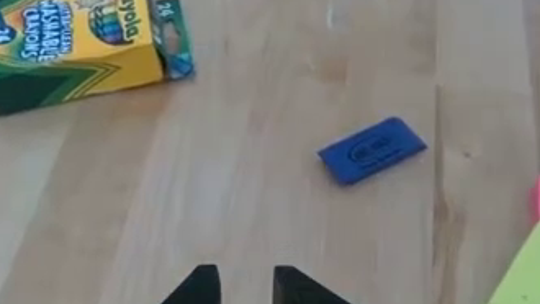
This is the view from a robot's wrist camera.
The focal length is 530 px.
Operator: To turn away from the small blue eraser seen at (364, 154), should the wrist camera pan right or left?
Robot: left
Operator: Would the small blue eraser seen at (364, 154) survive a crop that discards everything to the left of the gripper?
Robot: yes
